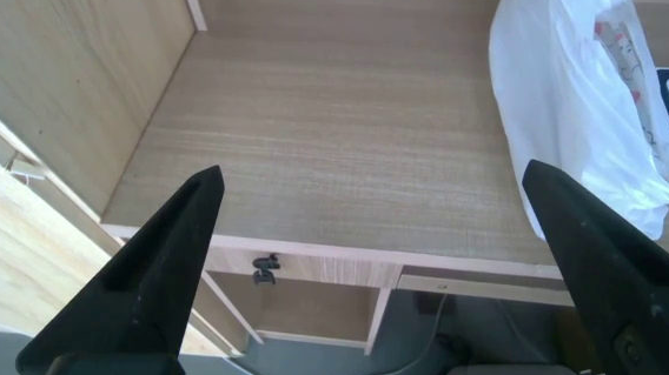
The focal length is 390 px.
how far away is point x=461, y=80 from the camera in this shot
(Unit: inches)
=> 20.2 inches
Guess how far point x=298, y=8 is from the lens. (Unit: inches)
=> 23.6 inches
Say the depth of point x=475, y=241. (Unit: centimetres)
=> 38.1 centimetres
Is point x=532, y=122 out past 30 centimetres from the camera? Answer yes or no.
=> yes
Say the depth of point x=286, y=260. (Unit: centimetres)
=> 42.6 centimetres
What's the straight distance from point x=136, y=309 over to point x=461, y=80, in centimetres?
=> 50.9 centimetres
